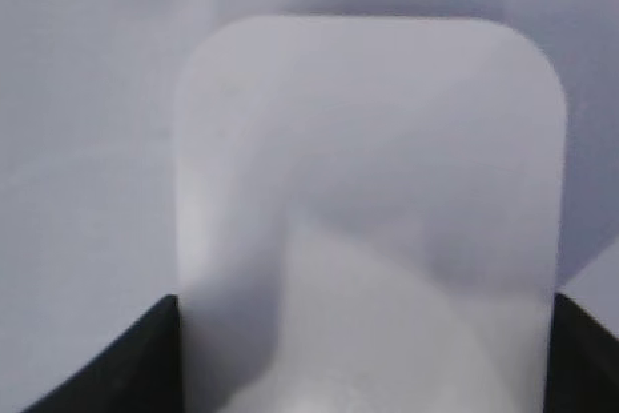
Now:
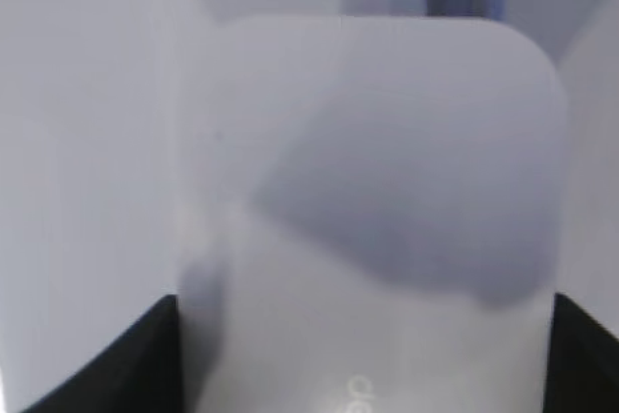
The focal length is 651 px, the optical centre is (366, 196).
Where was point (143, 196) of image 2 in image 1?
out of view
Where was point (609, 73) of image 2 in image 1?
out of view
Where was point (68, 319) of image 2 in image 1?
out of view
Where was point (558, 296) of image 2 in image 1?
on the gripper
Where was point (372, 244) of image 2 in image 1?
out of view
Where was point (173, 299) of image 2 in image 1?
on the gripper
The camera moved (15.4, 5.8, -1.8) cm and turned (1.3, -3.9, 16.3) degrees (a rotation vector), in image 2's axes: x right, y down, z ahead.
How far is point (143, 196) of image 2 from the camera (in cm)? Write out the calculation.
In image 1: out of view, so can't triangulate
Depth by eye ≈ 17.3 cm
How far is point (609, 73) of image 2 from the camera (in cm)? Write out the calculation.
In image 1: out of view, so can't triangulate
Depth by eye ≈ 16.7 cm
